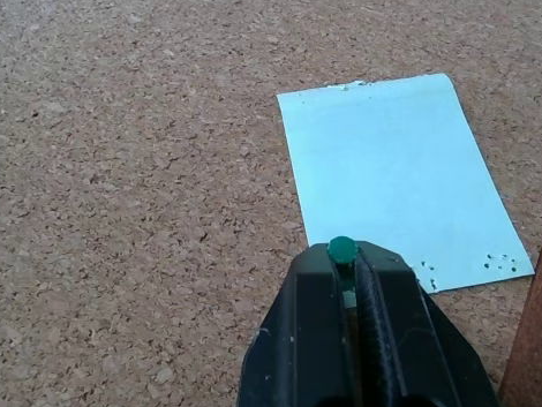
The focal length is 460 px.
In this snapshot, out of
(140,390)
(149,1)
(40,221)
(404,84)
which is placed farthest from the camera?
(149,1)

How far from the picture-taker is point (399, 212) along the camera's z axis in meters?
0.11

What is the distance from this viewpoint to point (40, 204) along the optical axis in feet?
0.39

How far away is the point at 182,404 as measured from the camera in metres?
0.09

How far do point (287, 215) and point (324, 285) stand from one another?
38 mm

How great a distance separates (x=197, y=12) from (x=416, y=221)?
0.369 feet

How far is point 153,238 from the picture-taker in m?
0.11

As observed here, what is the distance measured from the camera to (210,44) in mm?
156

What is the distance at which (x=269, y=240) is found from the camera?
0.11 metres

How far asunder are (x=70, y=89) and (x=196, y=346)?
9.5 cm

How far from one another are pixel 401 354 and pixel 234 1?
0.486 feet

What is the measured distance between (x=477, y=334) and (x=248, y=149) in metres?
0.07

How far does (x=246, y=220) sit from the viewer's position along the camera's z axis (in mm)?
113

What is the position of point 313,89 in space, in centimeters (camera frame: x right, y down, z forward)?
(1.3, -3.5, 14.1)

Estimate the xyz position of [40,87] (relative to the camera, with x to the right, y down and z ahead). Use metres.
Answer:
(-0.072, -0.036, 0.146)

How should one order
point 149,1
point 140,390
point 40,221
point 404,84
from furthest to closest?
point 149,1
point 404,84
point 40,221
point 140,390

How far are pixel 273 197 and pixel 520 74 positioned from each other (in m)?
0.09

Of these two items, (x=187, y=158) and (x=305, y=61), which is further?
(x=305, y=61)

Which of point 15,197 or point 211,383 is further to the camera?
point 15,197

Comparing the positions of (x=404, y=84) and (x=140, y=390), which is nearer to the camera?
(x=140, y=390)

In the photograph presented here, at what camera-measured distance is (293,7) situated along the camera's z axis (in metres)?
0.17

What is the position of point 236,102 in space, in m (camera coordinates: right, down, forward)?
(-0.010, -0.031, 0.139)

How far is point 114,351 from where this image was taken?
95mm
